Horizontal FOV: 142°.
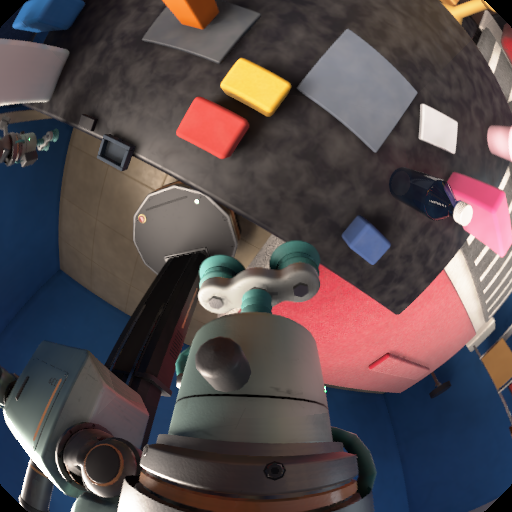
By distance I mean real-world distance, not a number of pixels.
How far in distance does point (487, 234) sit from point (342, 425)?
9.112ft

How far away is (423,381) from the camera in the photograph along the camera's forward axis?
7.066ft

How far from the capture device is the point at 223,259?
128 mm

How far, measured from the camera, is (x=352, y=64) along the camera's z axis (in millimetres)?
214

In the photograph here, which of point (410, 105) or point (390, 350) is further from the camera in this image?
point (390, 350)

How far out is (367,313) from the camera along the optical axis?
821 mm

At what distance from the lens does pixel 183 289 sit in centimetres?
72.6

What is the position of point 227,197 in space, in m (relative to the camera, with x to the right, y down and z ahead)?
(-0.052, -0.106, 0.361)

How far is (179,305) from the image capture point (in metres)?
0.660

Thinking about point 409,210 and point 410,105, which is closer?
point 410,105

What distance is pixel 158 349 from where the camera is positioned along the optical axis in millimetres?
494

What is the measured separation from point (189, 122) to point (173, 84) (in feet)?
0.384

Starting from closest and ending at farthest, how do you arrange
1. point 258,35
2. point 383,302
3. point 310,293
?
1. point 310,293
2. point 258,35
3. point 383,302

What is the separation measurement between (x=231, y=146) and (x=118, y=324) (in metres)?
1.896

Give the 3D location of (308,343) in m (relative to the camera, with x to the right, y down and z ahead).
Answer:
(0.018, 0.029, 0.064)

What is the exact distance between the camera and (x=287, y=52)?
221 mm

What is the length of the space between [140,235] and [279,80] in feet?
3.177

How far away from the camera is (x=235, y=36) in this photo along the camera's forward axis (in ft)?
0.651

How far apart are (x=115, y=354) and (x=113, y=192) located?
3.422 ft

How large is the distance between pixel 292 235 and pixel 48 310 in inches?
80.53

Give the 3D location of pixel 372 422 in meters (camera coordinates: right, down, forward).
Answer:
(1.759, 2.514, 2.044)

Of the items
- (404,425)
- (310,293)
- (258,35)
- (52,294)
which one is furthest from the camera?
(404,425)

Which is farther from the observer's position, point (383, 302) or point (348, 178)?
point (383, 302)
